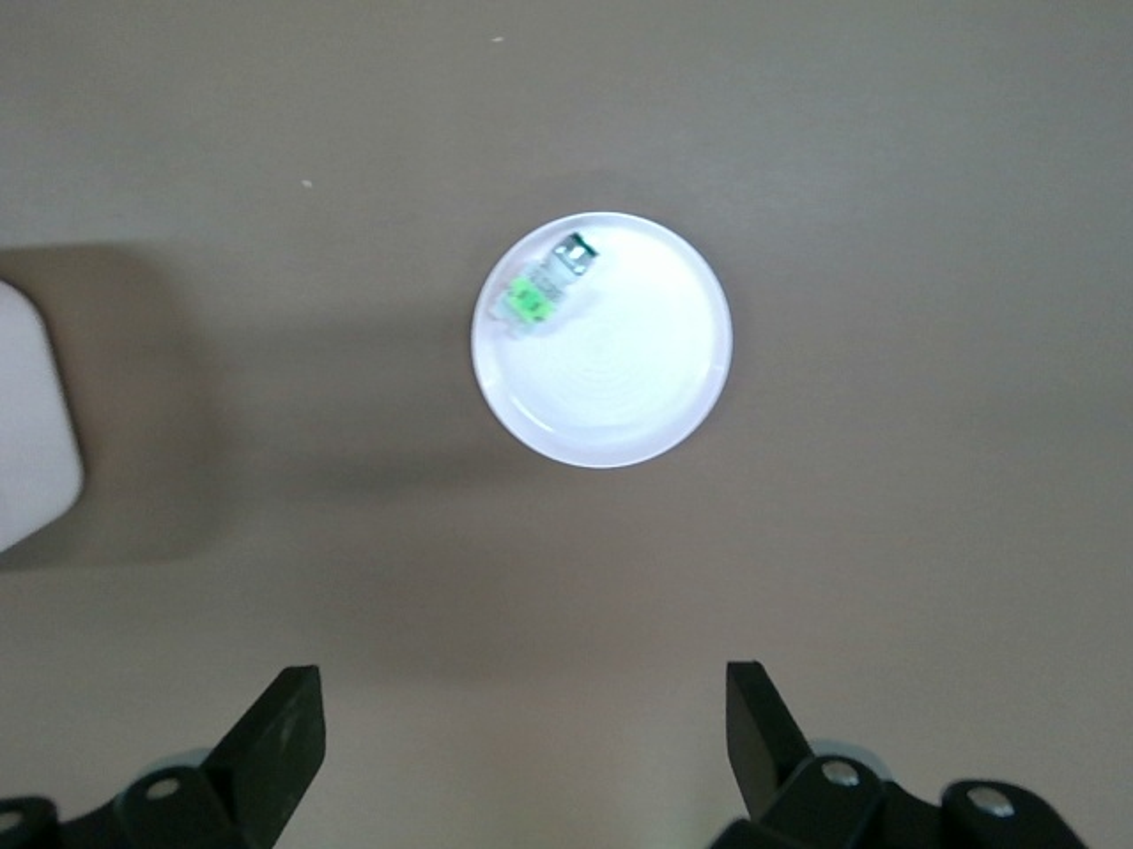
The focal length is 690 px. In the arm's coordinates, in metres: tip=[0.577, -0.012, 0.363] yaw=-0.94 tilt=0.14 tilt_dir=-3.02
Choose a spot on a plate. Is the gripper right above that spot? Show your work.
Plate: pixel (611, 381)
Spot straight below the gripper: (584, 391)
Error right in the picture ≈ 0.019 m
Error up in the picture ≈ 0.008 m
Picture right, in the arm's axes = (cos(yaw), sin(yaw)) = (cos(-0.94), sin(-0.94)) = (0.590, -0.808)
Picture up, in the arm's axes = (-sin(yaw), cos(yaw)) = (0.808, 0.590)
Move = error right · picture right + error up · picture up = 0.019 · (0.590, -0.808) + 0.008 · (0.808, 0.590) = (0.018, -0.011) m
New position = tip + move = (0.577, -0.012) + (0.018, -0.011) = (0.595, -0.023) m
Distance to move = √(0.018² + (-0.011)²) = 0.021 m
Lined up (within 0.02 m)? 0.021 ≥ 0.02, so no
